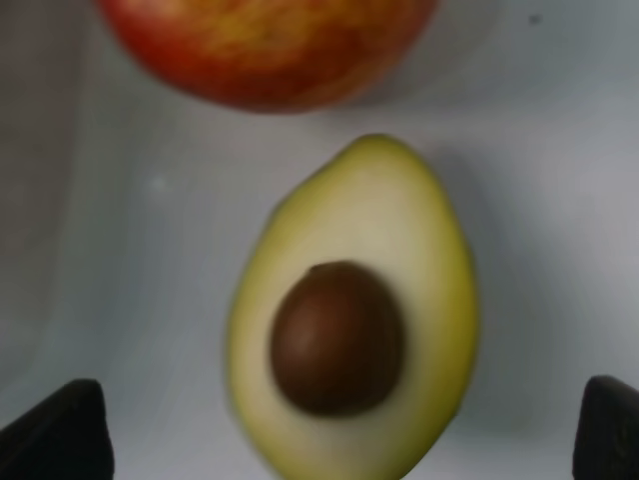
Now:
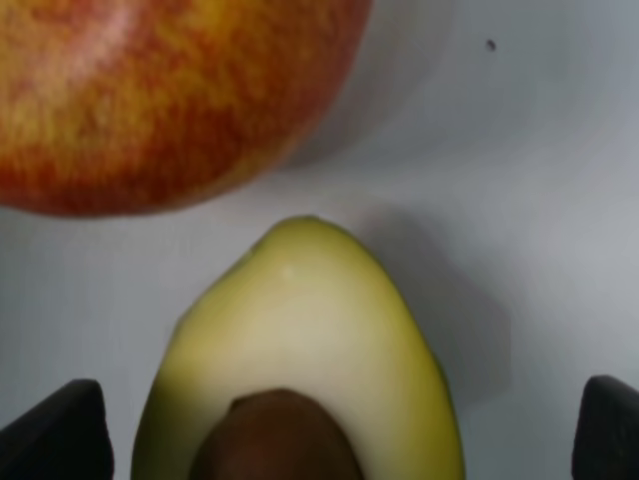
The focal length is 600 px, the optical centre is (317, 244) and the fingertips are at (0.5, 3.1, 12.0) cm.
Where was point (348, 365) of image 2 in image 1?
[398, 247]
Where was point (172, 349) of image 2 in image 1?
[267, 229]
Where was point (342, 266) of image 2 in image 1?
[403, 173]
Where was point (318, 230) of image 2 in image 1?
[387, 145]
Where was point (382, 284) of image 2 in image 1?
[432, 189]
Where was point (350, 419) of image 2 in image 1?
[395, 286]
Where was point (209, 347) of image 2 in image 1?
[296, 227]
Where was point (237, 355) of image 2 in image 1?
[316, 234]
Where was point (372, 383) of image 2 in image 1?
[415, 261]
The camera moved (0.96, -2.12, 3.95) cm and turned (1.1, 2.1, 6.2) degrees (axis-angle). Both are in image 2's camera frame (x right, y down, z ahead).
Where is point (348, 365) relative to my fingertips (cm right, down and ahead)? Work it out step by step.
Same point in image 1: (398, 247)
Lens distortion: small
With the camera's turn undone = (398, 247) rotated by (-1.1, -2.1, -6.2) degrees = (376, 251)
Shift in y = 251 - 365 = -114 px
Pixels from centre = 251 - 244 = 7 px
Depth = (focal length * move down - pixels from centre * move ahead) / shift = (600 * (-2.12) - 7 * 3.95) / (-114) = (-1272 - 27.65) / (-114) = -1299.65 / (-114) = 11.4 cm
Right of the camera = (x - centre x) * depth / focal length = (348 - 317) * 11.4 / 600 = 0.6 cm
Down from the camera = (y - centre y) * depth / focal length = (365 - 244) * 11.4 / 600 = 2.3 cm
From the fingertips = (right, down, depth) - fingertips = (0.6, 2.3, 11.4) - (0.5, 3.1, 12.0) = (0.1, -0.8, -0.6) cm
If I closed now, would that point be between the fingertips? yes
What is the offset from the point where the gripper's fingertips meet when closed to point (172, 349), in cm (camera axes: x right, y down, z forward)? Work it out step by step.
Same point in image 1: (267, 229)
Lens distortion: small
With the camera's turn undone = (267, 229) rotated by (-1.1, -2.1, -6.2) degrees = (244, 247)
Shift in y = 247 - 349 = -102 px
Pixels from centre = 247 - 244 = 3 px
Depth = (focal length * move down - pixels from centre * move ahead) / shift = (600 * (-2.12) - 3 * 3.95) / (-102) = (-1272 - 11.85) / (-102) = -1283.85 / (-102) = 12.6 cm
Right of the camera = (x - centre x) * depth / focal length = (172 - 317) * 12.6 / 600 = -3.0 cm
Down from the camera = (y - centre y) * depth / focal length = (349 - 244) * 12.6 / 600 = 2.2 cm
From the fingertips = (right, down, depth) - fingertips = (-3.0, 2.2, 12.6) - (0.5, 3.1, 12.0) = (-3.5, -0.9, 0.6) cm
If I closed now, would that point be between the fingertips? maybe
